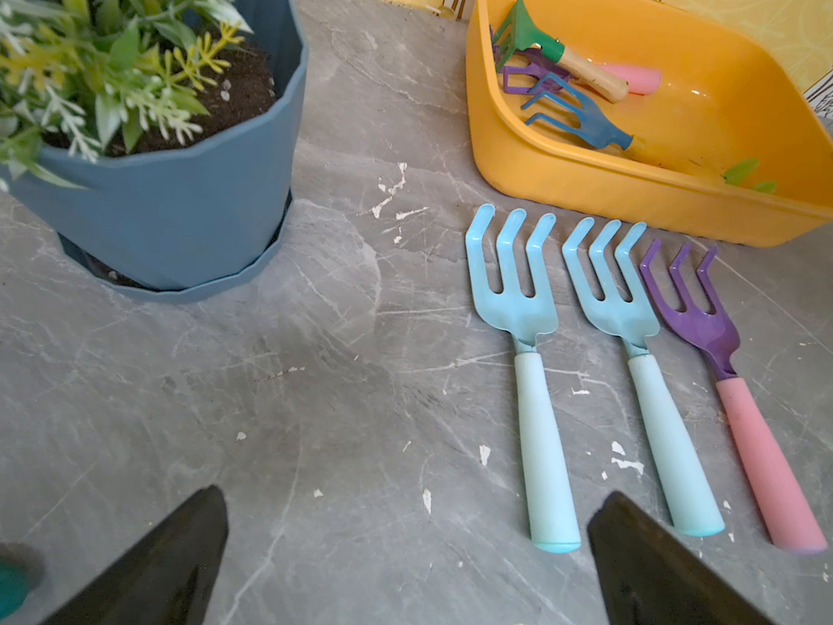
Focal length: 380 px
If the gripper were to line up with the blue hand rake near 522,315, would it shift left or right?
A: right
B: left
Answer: A
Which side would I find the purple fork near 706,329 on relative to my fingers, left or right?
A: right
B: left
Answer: A
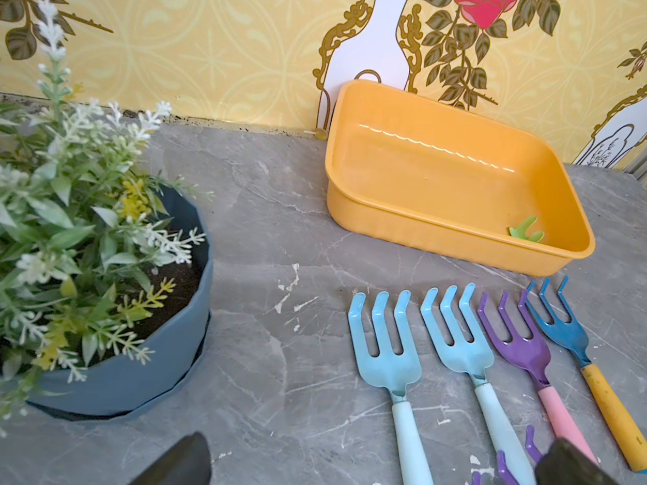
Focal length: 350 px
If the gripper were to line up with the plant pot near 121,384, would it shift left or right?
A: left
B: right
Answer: A
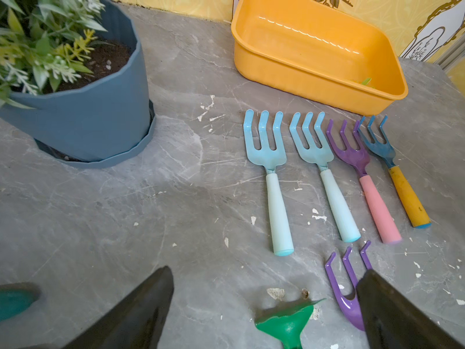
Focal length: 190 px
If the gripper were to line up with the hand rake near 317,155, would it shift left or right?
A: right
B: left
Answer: A
